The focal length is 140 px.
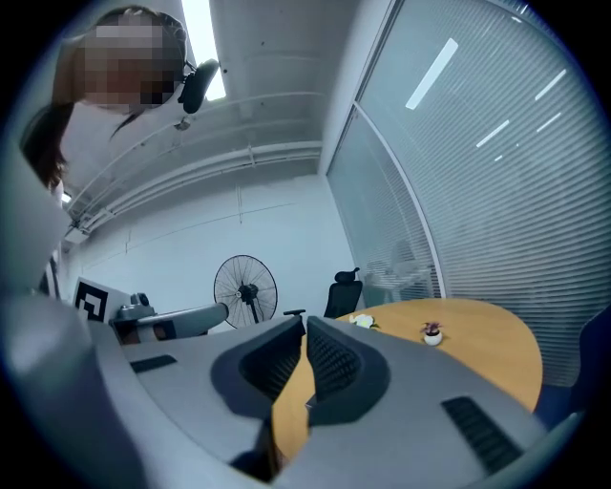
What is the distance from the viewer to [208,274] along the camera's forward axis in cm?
176.2

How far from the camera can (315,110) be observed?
1.68 metres

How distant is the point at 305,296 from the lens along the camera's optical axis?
1.77 m

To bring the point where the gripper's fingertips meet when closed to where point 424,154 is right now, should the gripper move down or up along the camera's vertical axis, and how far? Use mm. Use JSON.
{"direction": "up", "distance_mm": 560}

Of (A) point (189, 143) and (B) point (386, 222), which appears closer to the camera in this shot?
(B) point (386, 222)

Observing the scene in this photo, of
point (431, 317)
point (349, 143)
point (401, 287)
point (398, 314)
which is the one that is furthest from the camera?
point (349, 143)

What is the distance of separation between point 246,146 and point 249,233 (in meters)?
1.58

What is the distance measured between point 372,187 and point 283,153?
4.707ft

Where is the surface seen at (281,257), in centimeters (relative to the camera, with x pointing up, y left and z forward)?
(-18.8, 36.1, 188.3)

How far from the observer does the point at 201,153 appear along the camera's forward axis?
2000 millimetres

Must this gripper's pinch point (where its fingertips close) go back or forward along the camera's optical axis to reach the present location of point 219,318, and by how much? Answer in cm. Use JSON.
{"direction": "forward", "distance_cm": 4.4}

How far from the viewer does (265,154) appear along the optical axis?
181.8 cm

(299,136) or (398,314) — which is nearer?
(398,314)

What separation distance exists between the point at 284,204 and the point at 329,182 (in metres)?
0.74

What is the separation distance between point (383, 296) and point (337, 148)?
1.71 meters

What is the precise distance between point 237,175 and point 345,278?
2.36 m

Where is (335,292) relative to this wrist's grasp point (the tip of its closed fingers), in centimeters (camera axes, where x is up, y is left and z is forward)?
(-51.0, -31.8, 146.1)

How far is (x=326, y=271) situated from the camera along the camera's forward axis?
1846 mm

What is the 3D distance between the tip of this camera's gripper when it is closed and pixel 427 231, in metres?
0.94

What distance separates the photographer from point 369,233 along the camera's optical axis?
133.6cm

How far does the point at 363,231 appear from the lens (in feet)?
4.75

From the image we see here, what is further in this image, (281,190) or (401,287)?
(281,190)

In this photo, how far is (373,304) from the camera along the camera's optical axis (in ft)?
4.85

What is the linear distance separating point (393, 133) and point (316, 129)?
157.6cm

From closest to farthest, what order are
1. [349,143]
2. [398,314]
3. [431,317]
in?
[431,317]
[398,314]
[349,143]

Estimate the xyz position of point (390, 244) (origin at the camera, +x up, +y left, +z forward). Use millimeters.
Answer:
(-6, -677, 1079)

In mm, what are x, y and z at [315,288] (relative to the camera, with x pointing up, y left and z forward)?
(-587, -94, 1795)
